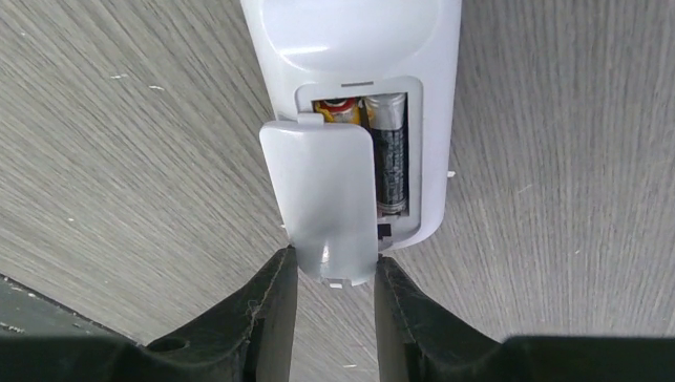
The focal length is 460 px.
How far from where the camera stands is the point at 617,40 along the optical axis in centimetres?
11.3

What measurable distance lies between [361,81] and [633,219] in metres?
0.138

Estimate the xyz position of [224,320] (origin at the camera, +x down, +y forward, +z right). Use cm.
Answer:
(2.5, 8.5, -2.1)

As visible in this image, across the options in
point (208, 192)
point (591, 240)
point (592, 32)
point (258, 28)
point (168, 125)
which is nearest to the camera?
point (258, 28)

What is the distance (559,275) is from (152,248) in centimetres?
17.8

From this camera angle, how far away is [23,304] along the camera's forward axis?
0.216 metres

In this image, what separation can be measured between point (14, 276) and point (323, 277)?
14.9 cm

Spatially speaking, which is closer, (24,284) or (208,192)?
(208,192)

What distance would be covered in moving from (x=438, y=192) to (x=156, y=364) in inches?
3.85

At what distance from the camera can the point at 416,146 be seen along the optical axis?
0.111 m

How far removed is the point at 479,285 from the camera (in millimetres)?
211

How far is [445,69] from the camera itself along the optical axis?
9.9 cm

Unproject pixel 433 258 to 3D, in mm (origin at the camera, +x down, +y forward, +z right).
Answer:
(29, 191, 41)

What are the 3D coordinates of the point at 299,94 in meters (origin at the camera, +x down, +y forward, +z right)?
(-0.021, 0.100, -0.008)

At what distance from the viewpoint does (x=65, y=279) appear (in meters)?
0.199

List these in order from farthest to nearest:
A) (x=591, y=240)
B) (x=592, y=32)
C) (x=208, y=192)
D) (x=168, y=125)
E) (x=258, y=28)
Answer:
(x=591, y=240) → (x=208, y=192) → (x=168, y=125) → (x=592, y=32) → (x=258, y=28)

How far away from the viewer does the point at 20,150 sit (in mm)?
139

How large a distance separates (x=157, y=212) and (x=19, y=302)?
0.365 ft

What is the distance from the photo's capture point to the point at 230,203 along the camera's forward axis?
16.1 cm

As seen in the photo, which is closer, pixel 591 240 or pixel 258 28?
pixel 258 28

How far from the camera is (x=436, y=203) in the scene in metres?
0.130

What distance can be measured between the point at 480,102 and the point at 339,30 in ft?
0.189

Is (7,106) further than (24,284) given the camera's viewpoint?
No
